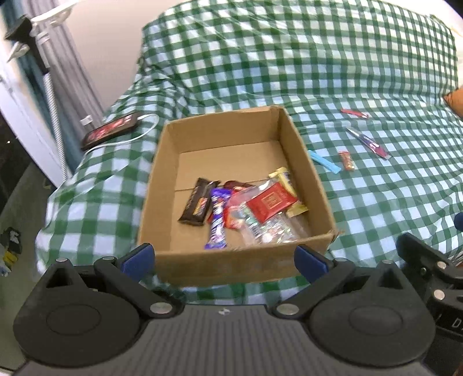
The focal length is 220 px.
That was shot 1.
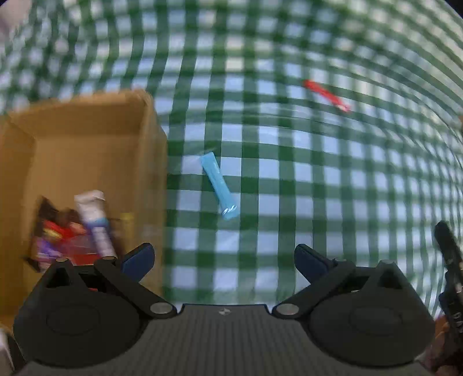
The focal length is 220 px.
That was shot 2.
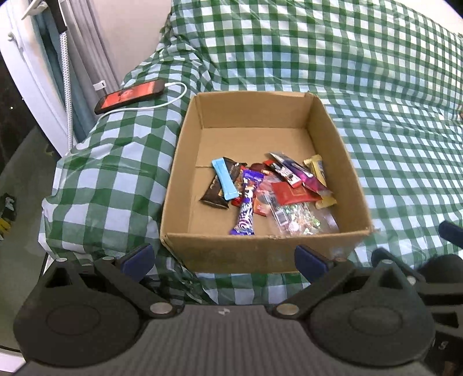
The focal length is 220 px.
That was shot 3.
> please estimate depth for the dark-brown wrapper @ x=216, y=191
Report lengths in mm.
384 mm.
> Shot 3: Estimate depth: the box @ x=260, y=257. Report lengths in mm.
285 mm.
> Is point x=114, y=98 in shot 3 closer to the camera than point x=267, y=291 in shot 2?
No.
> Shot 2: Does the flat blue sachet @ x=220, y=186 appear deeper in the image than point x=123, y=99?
Yes.
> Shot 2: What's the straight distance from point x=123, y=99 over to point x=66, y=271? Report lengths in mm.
226 mm.
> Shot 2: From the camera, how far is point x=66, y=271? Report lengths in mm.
70 mm.
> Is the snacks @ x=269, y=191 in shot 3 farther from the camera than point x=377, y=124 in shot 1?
No.
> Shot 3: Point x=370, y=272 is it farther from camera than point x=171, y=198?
No.
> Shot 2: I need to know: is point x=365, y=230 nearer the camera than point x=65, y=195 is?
No.
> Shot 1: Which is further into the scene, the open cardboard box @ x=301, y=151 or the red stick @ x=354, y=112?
The red stick.
